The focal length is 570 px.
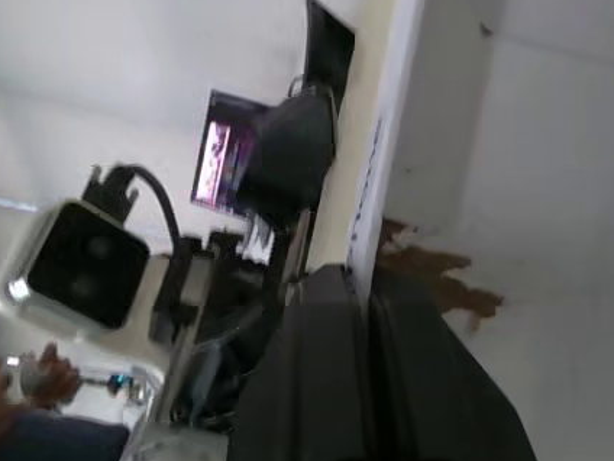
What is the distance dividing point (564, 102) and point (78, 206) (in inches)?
6.99

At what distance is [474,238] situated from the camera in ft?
0.410

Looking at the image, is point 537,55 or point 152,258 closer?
point 537,55

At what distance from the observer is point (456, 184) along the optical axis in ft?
0.407

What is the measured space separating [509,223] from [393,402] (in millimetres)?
72

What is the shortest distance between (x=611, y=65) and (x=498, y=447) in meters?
0.109

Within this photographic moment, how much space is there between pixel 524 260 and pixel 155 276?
0.154 meters

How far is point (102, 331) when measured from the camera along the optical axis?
21.8cm

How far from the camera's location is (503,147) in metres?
0.127

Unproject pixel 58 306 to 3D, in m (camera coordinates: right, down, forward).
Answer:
(-0.092, 0.028, 0.210)

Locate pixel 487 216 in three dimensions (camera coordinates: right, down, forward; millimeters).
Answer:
(39, -3, 125)

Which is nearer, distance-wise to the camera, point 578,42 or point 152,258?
point 578,42

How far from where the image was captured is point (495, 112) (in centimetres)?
12.8

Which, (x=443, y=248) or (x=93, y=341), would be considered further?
(x=93, y=341)

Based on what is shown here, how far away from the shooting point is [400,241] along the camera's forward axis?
125mm

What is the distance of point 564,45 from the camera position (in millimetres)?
133

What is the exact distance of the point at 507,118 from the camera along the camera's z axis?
129 mm
